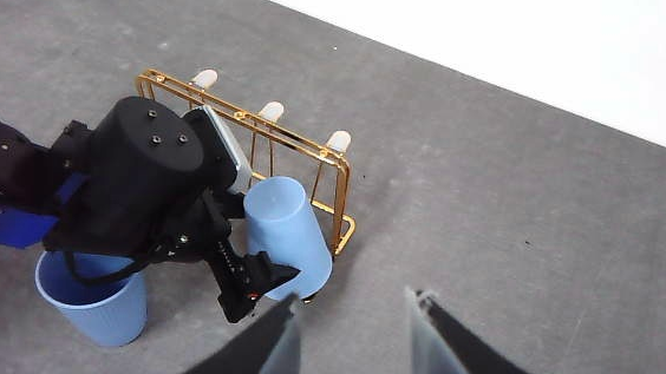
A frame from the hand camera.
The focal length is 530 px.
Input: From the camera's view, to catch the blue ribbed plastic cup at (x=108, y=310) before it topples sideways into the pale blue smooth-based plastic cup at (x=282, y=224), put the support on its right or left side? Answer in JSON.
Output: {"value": "right"}
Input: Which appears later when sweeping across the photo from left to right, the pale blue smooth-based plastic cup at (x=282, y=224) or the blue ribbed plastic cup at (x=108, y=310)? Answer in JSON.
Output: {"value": "the pale blue smooth-based plastic cup"}
